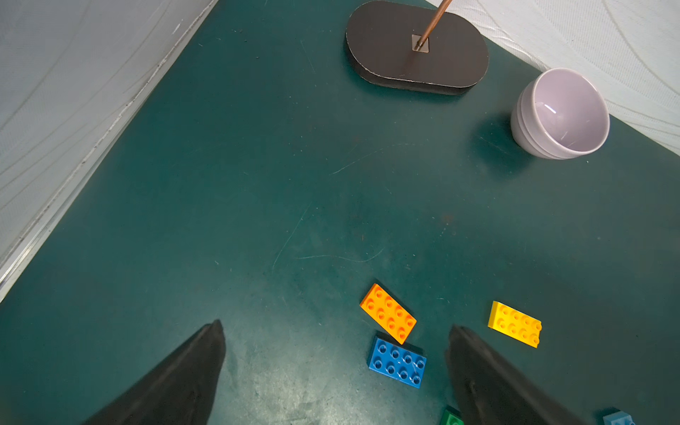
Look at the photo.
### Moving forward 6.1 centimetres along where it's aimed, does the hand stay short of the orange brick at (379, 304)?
Yes

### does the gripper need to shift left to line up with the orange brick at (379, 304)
No

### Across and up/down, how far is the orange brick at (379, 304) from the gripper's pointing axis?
5.0 centimetres to the right / 14.0 centimetres down

